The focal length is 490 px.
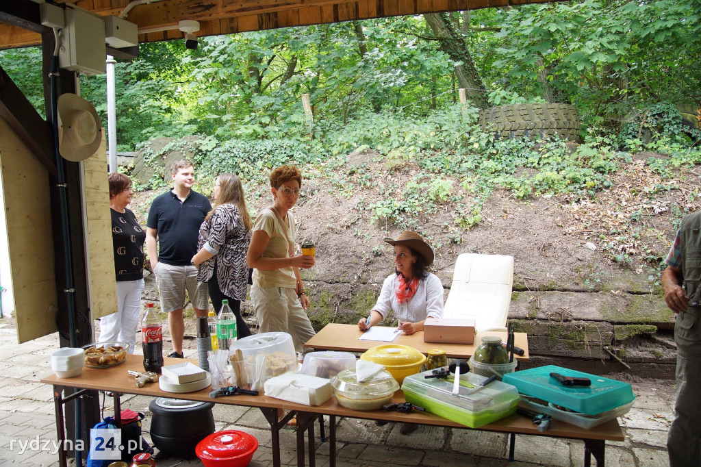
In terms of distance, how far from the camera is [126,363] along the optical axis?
2.86 meters

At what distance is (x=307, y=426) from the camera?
2.22m

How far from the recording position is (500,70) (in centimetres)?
964

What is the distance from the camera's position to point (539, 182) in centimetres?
666

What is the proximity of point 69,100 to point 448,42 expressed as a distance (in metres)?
7.51

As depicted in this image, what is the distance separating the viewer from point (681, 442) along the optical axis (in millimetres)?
2551

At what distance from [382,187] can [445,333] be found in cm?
418

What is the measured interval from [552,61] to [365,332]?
734 cm

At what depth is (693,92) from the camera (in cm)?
789

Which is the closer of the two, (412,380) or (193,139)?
(412,380)

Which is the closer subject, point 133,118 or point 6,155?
point 6,155

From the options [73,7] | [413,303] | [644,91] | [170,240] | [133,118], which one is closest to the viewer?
[73,7]

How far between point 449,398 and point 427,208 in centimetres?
473

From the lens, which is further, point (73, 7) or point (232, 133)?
point (232, 133)

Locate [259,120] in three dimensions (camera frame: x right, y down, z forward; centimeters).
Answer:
(-164, -204, 894)

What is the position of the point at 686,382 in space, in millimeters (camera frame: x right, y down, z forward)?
(1746, 773, 2561)

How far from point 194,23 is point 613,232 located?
15.9 feet

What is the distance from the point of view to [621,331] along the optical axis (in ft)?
14.9

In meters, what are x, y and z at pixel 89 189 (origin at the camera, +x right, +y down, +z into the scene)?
(-1.71, -0.29, 3.24)

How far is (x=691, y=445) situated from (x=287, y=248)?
102 inches

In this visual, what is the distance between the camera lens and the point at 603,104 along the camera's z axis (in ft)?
28.1

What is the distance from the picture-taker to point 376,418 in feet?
6.76

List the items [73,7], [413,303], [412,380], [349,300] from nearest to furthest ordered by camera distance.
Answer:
[412,380] → [73,7] → [413,303] → [349,300]
